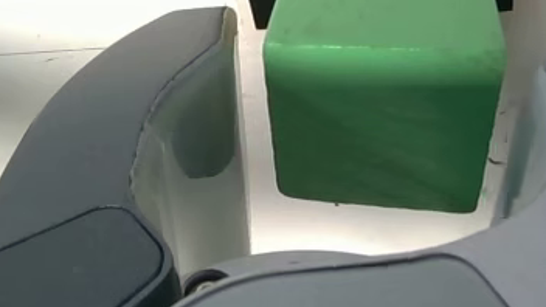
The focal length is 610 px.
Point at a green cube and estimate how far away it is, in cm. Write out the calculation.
Location: (383, 41)
Edge pixels: (266, 75), (501, 75)
Span in the image = 501 − 266 = 235 px
Real span ≈ 3.8 cm
Depth = focal length × real span ÷ span in the image = 610 × 3.8 ÷ 235 = 9.9 cm
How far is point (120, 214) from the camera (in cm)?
7.4
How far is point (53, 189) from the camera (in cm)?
7.8
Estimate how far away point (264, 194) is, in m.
0.314
